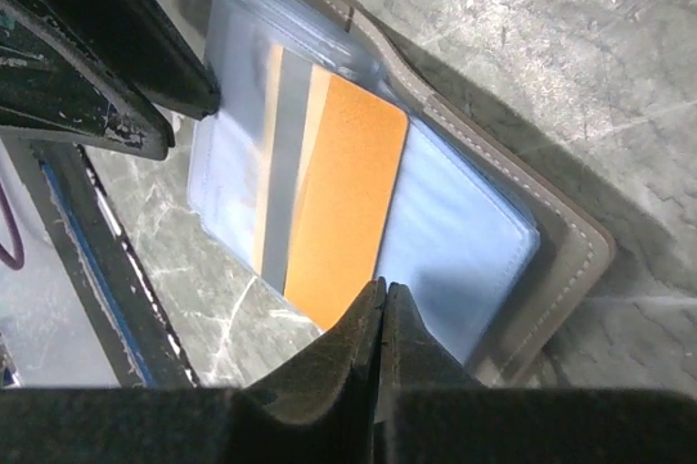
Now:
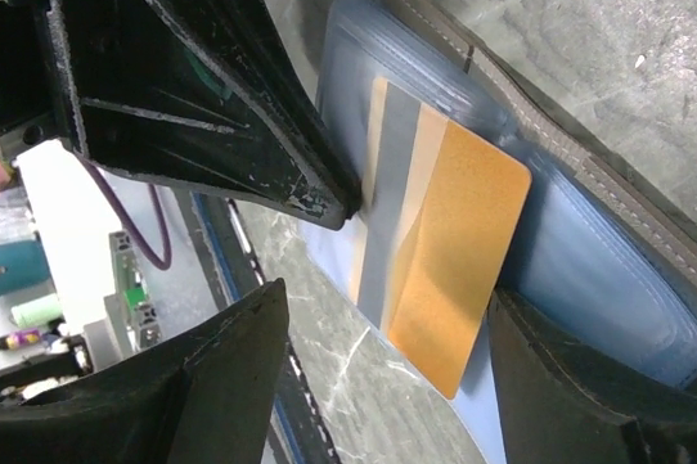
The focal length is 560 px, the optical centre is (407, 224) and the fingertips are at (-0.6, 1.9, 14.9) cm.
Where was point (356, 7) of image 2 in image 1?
out of view
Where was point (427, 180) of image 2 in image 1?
[316, 134]
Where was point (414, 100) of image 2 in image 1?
[306, 62]
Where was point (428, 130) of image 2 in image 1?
[318, 88]
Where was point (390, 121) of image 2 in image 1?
[286, 84]
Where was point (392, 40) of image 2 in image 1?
[280, 4]
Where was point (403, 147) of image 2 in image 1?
[297, 108]
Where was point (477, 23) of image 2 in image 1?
out of view
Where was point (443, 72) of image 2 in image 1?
[325, 30]
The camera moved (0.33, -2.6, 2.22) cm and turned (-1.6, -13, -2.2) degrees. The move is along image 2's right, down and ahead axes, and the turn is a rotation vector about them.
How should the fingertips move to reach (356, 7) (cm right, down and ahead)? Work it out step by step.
In image 1: out of view, so can't triangulate
Depth ≈ 15.6 cm
Right of the camera = (x − centre x) × depth ÷ focal length = (356 − 407) × 15.6 ÷ 560 = -1.4 cm
Down from the camera = (y − centre y) × depth ÷ focal length = (7 − 224) × 15.6 ÷ 560 = -6.0 cm
Offset = (right, down, depth) − fingertips = (-1.4, -6.0, 15.6) − (-0.6, 1.9, 14.9) = (-0.8, -7.9, 0.7) cm
Would closing now pinch that exact spot? no
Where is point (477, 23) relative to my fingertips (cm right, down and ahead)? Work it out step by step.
In image 1: out of view, so can't triangulate
Depth ≈ 13.9 cm
Right of the camera = (x − centre x) × depth ÷ focal length = (477 − 407) × 13.9 ÷ 560 = 1.7 cm
Down from the camera = (y − centre y) × depth ÷ focal length = (23 − 224) × 13.9 ÷ 560 = -5.0 cm
Offset = (right, down, depth) − fingertips = (1.7, -5.0, 13.9) − (-0.6, 1.9, 14.9) = (2.3, -6.9, -1.0) cm
Would closing now pinch that exact spot? no
